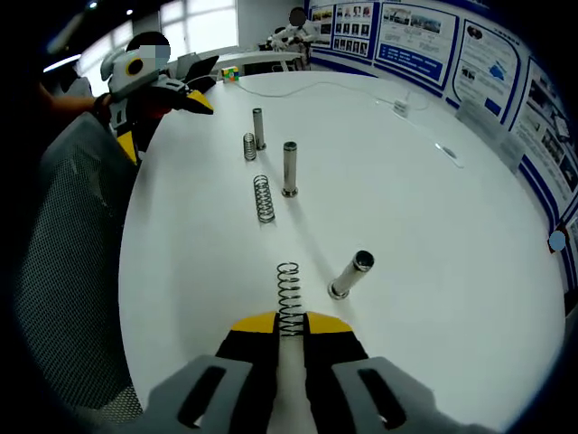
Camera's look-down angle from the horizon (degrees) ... 53°
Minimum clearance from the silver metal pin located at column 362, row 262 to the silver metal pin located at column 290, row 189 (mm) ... 95 millimetres
